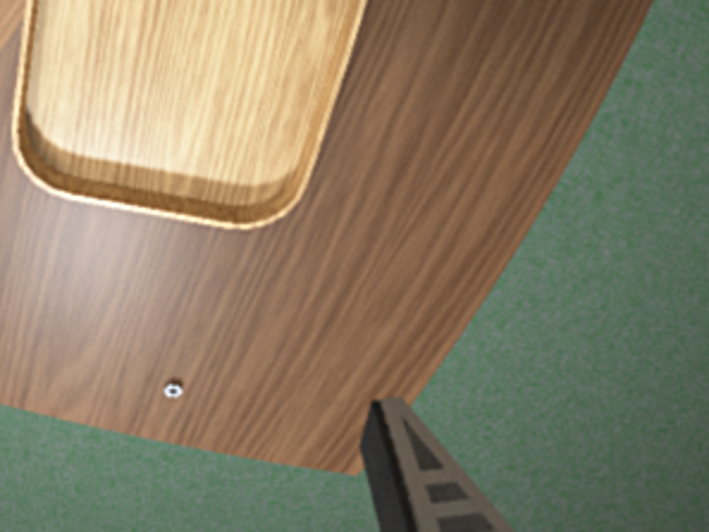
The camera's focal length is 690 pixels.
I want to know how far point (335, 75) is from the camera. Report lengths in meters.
0.406 meters
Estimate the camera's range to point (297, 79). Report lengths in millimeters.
423 millimeters
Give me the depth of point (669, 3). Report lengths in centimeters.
112.5 centimeters
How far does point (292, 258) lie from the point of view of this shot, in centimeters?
50.8 centimeters
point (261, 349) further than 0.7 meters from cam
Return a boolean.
False
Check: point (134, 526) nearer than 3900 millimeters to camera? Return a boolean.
True
